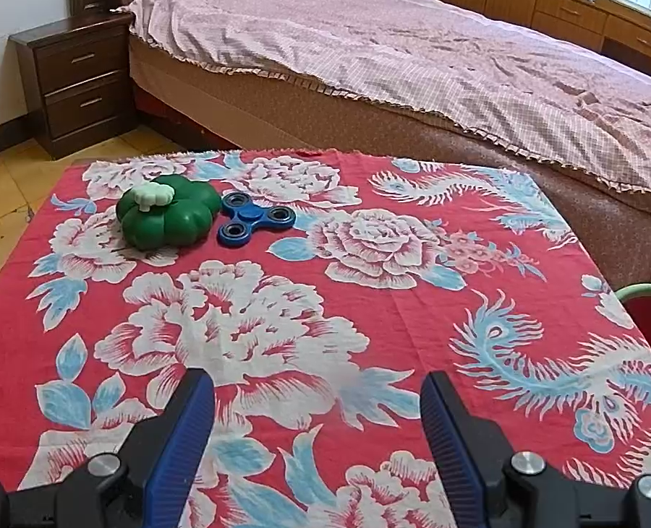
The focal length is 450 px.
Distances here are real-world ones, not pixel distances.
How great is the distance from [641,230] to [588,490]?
33.11 inches

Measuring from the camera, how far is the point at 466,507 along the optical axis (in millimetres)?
76

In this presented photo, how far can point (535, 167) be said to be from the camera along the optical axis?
0.796 metres

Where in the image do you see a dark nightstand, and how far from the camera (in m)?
[74,81], 1.408 m

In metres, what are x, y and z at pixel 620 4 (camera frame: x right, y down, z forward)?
(2.176, -1.908, 2.314)

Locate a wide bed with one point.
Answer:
(400, 75)

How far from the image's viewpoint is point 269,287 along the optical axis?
0.337m

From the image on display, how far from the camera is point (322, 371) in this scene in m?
0.283

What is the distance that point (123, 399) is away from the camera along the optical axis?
9.84 inches

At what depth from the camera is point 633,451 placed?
237 millimetres

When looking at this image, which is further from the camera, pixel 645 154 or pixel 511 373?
pixel 645 154

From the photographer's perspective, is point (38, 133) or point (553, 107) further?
point (38, 133)

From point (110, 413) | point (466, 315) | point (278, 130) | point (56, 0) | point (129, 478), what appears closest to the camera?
point (129, 478)

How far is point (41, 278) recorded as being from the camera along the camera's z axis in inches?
12.56

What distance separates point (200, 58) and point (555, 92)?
106.8 centimetres

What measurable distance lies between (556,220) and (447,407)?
429 millimetres

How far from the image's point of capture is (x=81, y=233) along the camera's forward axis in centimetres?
36.7

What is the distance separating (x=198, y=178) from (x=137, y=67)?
1.398 meters

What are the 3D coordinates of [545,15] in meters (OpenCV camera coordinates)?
(1.531, -1.731, 2.471)
